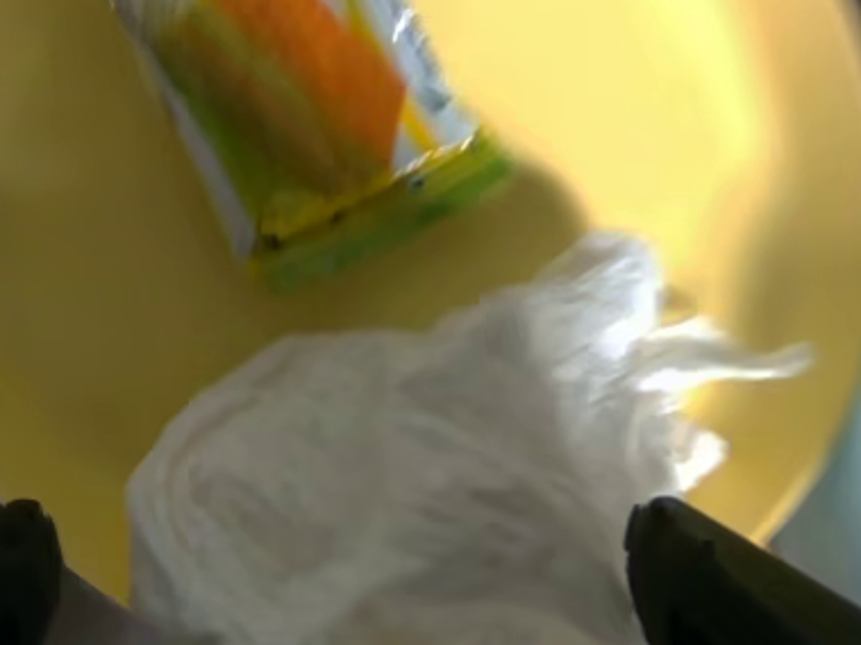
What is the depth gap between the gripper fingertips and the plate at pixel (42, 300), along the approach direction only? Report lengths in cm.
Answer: 4.4 centimetres
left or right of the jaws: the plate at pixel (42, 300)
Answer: left
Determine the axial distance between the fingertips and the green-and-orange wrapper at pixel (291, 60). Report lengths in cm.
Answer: 6.1 centimetres
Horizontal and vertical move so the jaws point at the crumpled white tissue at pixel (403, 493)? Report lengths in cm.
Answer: right: 0.9 centimetres / up: 0.7 centimetres
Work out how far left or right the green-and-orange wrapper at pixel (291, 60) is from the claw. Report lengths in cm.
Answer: left: 0.8 centimetres
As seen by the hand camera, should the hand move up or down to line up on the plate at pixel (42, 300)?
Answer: up
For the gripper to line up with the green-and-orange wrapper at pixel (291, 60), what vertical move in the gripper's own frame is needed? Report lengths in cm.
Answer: up: 5.0 centimetres
